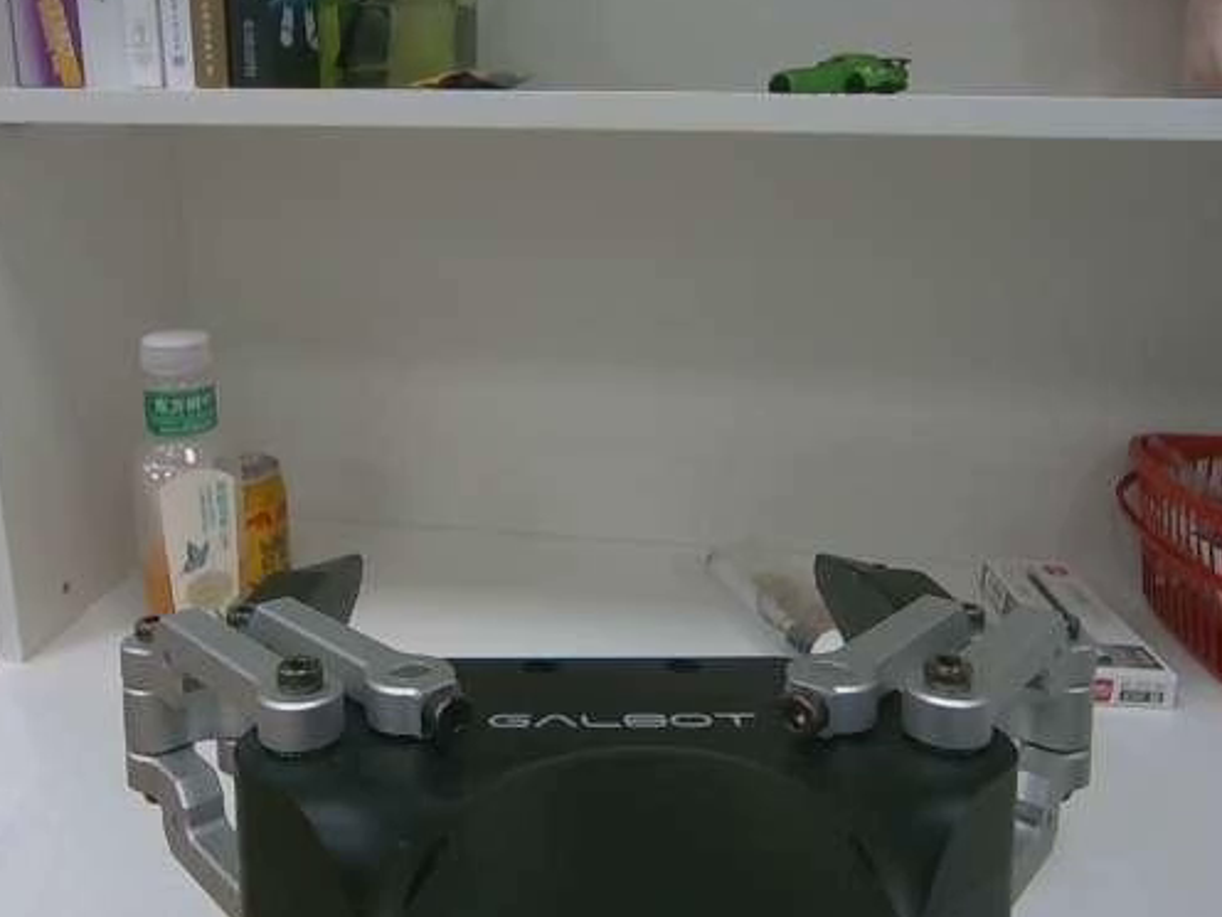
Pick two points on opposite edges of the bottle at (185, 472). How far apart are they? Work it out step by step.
Actual span ≈ 5.2 cm
Edges: (139, 472), (227, 472)
Span in pixels = 227 − 139 = 88 px
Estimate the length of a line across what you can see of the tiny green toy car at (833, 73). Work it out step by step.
Actual span ≈ 7.3 cm
Edges: (779, 73), (907, 73)
Span in pixels = 907 − 779 = 128 px
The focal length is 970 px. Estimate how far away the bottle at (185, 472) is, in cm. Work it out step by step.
Distance from the camera = focal length × actual span / span in pixels = 970 × 5.2 / 88 = 57.3 cm
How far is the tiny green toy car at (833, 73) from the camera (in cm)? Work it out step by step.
Distance from the camera = focal length × actual span / span in pixels = 970 × 7.3 / 128 = 55.3 cm
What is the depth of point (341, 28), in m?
0.593
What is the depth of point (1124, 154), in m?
0.655
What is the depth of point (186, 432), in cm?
57.3
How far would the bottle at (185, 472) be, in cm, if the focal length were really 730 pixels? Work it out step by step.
Distance from the camera = focal length × actual span / span in pixels = 730 × 5.2 / 88 = 43.1 cm
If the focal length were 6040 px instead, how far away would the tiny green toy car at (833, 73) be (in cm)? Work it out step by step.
Distance from the camera = focal length × actual span / span in pixels = 6040 × 7.3 / 128 = 344.5 cm
